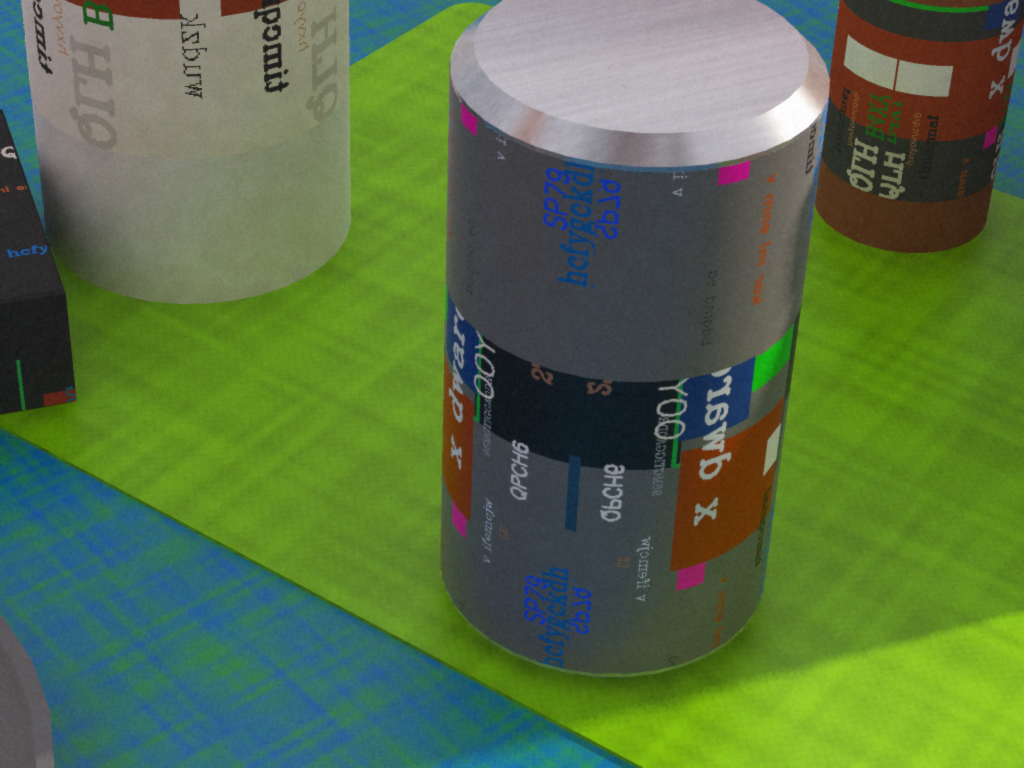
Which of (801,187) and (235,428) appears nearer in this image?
(801,187)

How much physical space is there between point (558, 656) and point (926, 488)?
0.340 feet

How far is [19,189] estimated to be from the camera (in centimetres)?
51.9

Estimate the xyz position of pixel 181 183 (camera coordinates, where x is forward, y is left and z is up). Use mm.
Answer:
(518, 76, 46)

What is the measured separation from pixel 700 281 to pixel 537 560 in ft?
0.227

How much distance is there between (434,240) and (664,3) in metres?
0.169

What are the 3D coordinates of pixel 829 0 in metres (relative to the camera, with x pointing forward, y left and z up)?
(0.678, -0.095, 0.115)

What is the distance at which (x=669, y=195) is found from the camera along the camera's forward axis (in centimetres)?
37.1

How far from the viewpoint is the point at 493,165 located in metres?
0.381

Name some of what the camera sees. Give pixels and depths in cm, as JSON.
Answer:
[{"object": "can", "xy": [621, 321], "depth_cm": 38.6}]

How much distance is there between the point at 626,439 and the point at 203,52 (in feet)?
0.511

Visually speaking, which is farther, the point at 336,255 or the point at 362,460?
the point at 336,255

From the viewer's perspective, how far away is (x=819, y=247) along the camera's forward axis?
567 mm

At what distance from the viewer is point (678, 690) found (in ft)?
1.440

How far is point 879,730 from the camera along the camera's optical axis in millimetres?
432

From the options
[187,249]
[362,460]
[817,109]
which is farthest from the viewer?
[187,249]

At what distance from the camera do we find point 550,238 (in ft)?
1.246

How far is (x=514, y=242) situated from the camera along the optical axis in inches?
15.16
